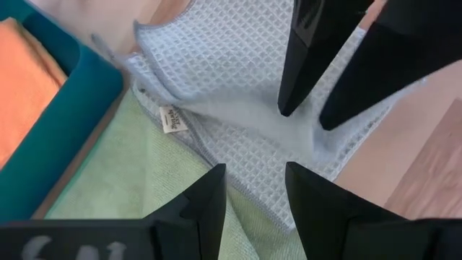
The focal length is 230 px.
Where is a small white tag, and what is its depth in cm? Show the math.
Pixel: (174, 125)
Opposite edges: (170, 106), (175, 132)
Apparent size = sqrt((175 - 170)^2 + (132 - 106)^2) = 26 px
Actual size ≈ 2.4 cm
Depth = focal length * actual size / apparent size = 230 * 2.4 / 26 = 21.2 cm
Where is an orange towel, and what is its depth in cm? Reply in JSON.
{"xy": [32, 76], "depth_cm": 24.0}
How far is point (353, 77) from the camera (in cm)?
10.0
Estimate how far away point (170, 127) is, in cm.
21.2
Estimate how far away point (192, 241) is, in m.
0.05
